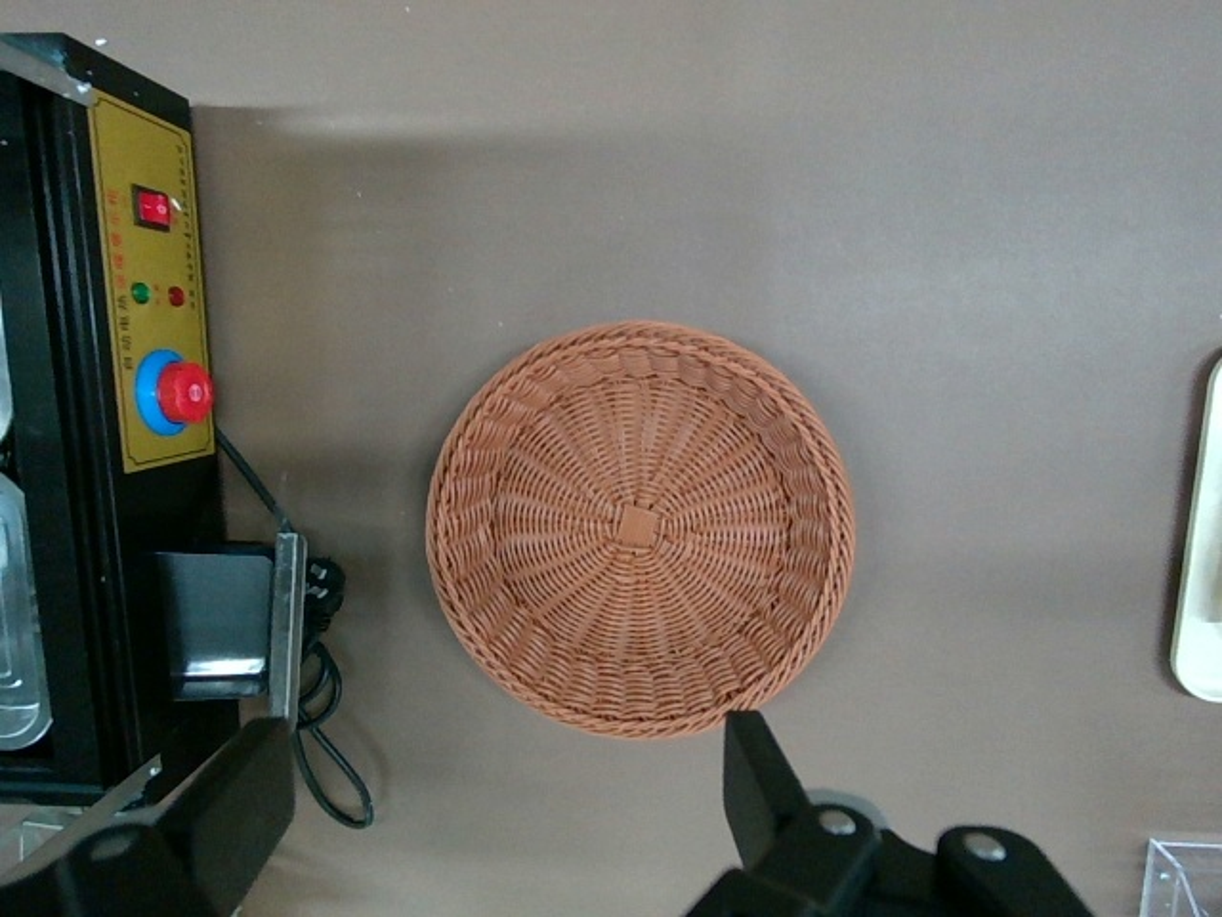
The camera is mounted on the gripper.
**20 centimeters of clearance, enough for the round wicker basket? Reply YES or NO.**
NO.

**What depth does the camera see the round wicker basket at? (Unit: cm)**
54.6

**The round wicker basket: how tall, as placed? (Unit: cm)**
5.9

